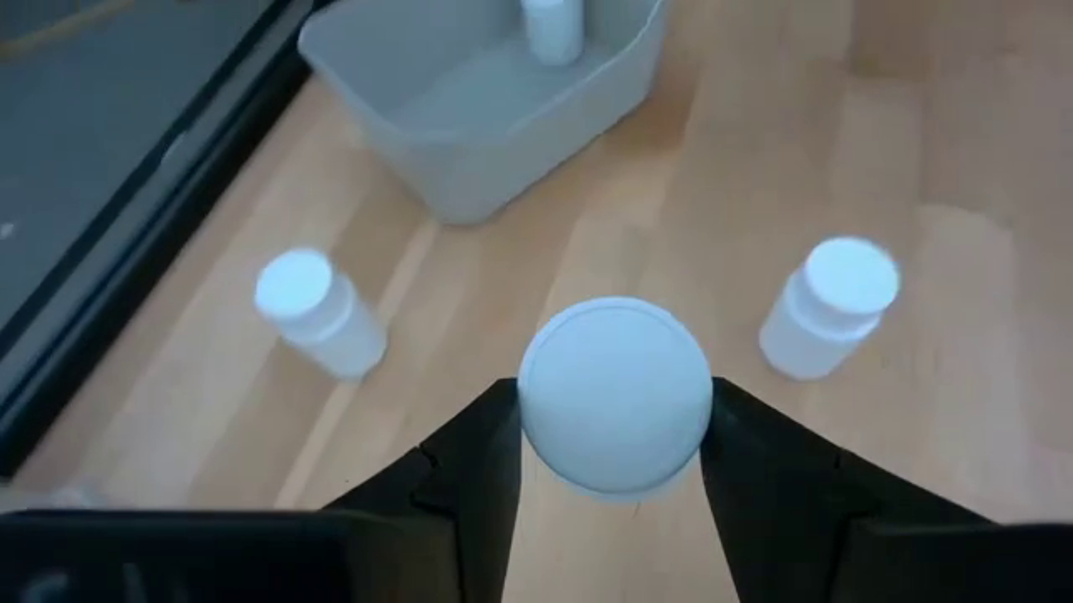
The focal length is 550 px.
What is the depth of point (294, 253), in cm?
24.8
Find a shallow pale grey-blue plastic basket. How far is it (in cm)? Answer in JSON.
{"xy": [475, 118], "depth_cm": 37.4}
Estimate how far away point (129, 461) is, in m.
0.280
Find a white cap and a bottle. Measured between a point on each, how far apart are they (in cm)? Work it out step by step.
White cap: at (616, 374), depth ≈ 9.6 cm
Bottle: at (840, 292), depth ≈ 21.3 cm
Gap across the image ≈ 10.6 cm
Depth gap = 21.3 − 9.6 = 11.7 cm
Straight-line distance = √(gap across the image² + depth gap²) = √(10.6² + 11.7²) = 15.8 cm
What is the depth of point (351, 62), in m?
0.339
